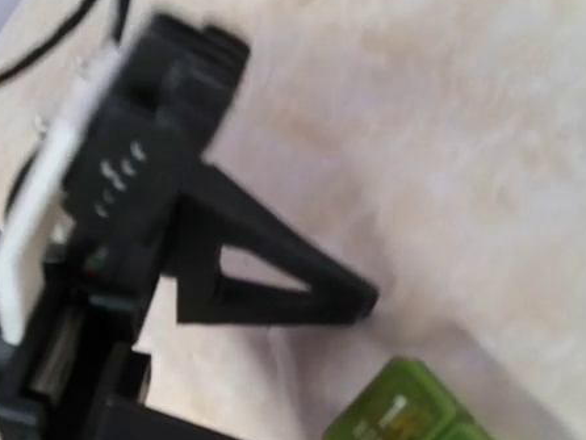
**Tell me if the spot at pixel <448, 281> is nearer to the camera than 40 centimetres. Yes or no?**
yes

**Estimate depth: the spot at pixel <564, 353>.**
It's about 19.5 centimetres away.

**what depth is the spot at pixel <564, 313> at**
That's 20.0 centimetres.

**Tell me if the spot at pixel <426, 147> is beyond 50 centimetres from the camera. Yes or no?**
no

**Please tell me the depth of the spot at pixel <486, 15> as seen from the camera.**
The depth is 26.7 centimetres.

